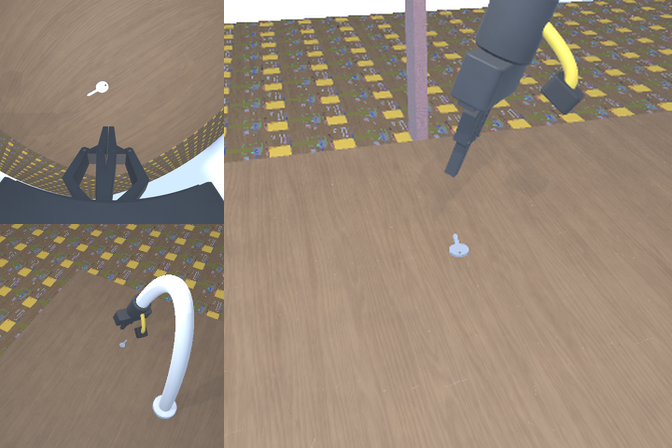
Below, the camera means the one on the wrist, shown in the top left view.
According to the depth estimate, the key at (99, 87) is 22.7 centimeters from the camera.
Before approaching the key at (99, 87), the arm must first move 2.1 centimeters left and 4.5 centimeters up.
